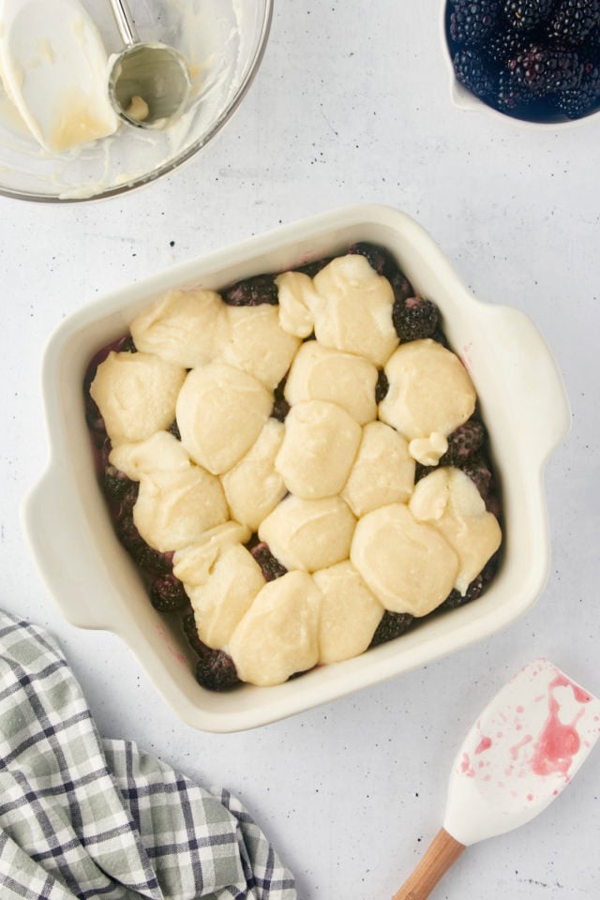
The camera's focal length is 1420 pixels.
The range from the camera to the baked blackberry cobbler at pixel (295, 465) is 0.780 meters.
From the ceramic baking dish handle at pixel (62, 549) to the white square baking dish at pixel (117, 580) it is 0.039 meters.
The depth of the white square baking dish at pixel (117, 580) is 0.780 meters.
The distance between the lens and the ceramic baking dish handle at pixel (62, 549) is 0.759 meters.
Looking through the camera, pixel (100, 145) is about 0.834 meters away.
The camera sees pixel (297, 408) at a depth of 0.787 meters.
